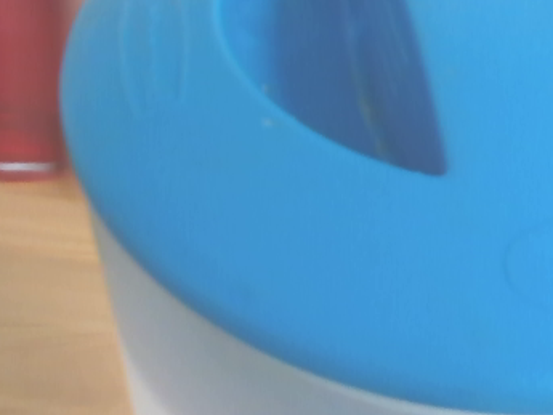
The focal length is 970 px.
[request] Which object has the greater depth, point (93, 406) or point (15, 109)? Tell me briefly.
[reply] Point (15, 109) sits farther back.
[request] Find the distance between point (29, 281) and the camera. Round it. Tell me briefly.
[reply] I'd estimate 22 inches.
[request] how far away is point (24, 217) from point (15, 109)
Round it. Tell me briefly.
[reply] About 3 inches.
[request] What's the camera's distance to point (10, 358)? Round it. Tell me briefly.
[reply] Depth: 21 inches.
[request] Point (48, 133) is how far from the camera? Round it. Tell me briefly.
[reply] I'd estimate 24 inches.
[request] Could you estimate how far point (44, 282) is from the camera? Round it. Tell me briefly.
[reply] 22 inches.
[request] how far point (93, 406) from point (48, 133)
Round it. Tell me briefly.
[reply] It comes to 7 inches.
